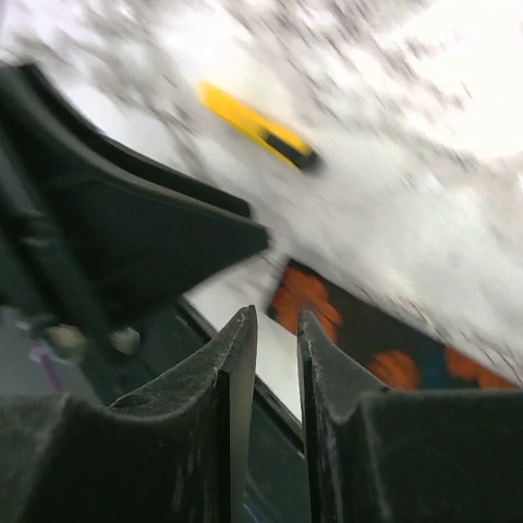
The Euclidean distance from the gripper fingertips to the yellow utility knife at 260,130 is 13.3 cm.
